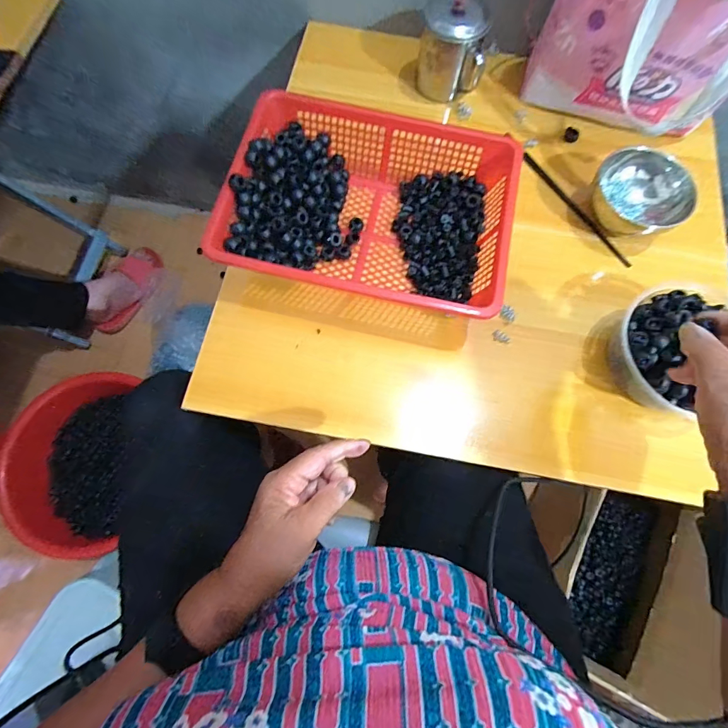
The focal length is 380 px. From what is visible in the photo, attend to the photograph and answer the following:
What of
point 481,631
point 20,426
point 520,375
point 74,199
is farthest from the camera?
point 74,199

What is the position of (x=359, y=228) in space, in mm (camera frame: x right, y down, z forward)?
(-6, -163, 458)

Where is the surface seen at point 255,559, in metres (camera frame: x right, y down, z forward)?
(-0.080, 0.144, 0.281)

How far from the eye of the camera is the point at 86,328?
898 mm

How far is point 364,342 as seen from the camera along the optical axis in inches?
16.70

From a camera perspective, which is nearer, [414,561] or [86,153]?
[414,561]

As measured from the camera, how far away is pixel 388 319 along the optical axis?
435 millimetres

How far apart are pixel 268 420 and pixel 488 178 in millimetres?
374

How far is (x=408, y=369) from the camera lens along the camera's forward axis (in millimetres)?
428

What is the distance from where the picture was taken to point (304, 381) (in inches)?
16.53

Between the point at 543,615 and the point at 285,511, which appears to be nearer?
the point at 285,511

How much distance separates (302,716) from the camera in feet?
0.619

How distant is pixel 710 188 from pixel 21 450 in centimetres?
122.9

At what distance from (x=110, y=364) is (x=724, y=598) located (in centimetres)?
112.1

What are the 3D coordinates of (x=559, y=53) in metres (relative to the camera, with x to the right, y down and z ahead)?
(0.237, -0.377, 0.462)

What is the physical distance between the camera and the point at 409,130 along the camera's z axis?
1.449 ft

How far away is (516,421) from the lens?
423 mm

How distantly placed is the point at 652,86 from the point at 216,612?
27.11 inches

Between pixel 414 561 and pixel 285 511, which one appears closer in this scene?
pixel 285 511

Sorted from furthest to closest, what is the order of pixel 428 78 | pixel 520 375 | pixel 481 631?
pixel 428 78, pixel 520 375, pixel 481 631

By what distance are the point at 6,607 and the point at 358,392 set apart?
0.939m

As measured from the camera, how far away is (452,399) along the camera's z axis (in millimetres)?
432

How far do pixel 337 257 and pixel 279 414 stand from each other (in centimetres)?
19.8
